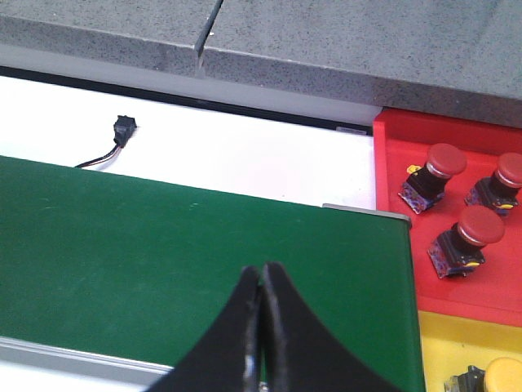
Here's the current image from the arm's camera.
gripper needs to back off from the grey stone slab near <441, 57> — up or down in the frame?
Down.
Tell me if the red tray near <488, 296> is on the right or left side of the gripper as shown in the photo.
Right.
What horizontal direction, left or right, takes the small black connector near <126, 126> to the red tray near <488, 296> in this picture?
Right.
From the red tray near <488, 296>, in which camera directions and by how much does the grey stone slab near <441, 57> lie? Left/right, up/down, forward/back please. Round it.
Left: 1 centimetre; up: 25 centimetres; forward: 8 centimetres.
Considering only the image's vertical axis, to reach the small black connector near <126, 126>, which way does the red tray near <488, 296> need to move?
Up.
